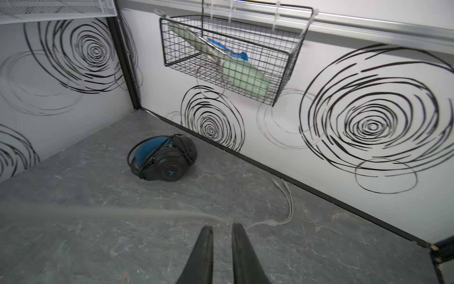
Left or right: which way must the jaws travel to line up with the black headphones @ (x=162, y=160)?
Left
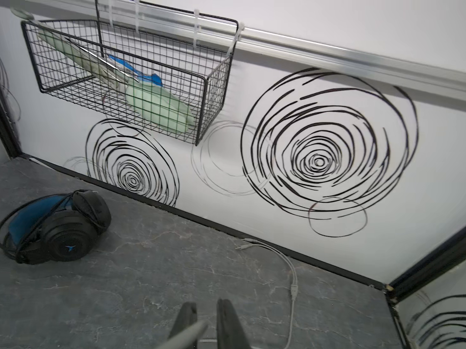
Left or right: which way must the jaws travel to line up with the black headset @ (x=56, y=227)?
Left
